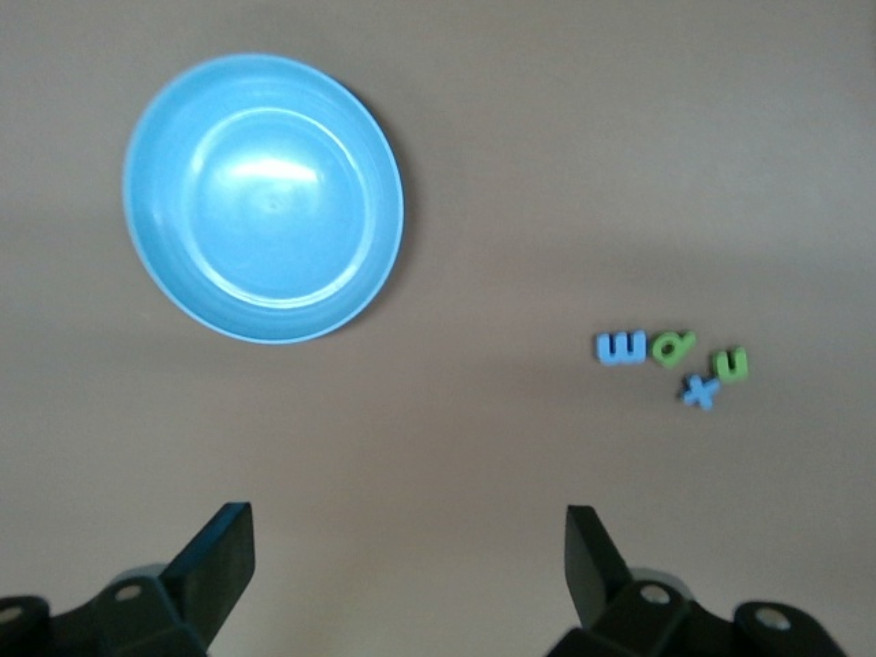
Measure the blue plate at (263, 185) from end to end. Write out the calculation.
Actual size ≈ 19.8 cm
Opposite edges: (263, 55), (263, 341)
Size in the image = 341 − 55 = 286 px
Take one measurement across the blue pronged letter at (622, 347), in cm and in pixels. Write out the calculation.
Actual size ≈ 3.7 cm
Opposite edges: (597, 349), (644, 346)
Size in the image = √((644 − 597)² + (349 − 346)²) = 47 px
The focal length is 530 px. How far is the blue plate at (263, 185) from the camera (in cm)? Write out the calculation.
Distance from the camera = focal length × actual size / size in the image = 530 × 19.8 / 286 = 36.7 cm
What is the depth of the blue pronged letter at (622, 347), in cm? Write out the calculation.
Distance from the camera = focal length × actual size / size in the image = 530 × 3.7 / 47 = 41.7 cm
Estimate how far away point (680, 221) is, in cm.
39.5
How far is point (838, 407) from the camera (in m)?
0.431
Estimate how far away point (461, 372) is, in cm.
42.9
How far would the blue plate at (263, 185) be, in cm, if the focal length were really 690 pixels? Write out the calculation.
Distance from the camera = focal length × actual size / size in the image = 690 × 19.8 / 286 = 47.8 cm
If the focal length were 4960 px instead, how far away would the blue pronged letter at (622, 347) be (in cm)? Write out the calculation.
Distance from the camera = focal length × actual size / size in the image = 4960 × 3.7 / 47 = 390.5 cm
